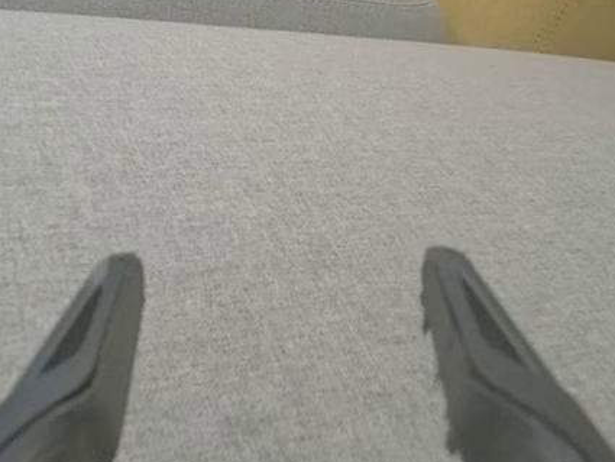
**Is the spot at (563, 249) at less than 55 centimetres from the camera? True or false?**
True.

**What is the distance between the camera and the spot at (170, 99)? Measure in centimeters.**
24.9

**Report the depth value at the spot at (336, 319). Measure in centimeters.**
18.0

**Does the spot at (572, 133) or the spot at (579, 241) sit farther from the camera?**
spot at (572, 133)

